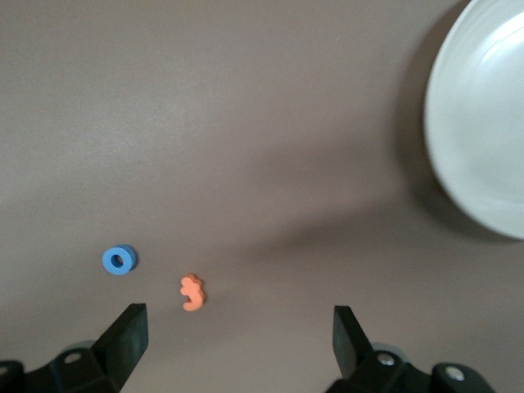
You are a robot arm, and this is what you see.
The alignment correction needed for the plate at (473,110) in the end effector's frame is 6.5 in right and 4.5 in up.
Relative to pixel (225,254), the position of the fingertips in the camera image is lower.
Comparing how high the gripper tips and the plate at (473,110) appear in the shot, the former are lower.
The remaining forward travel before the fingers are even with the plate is 3.1 in.
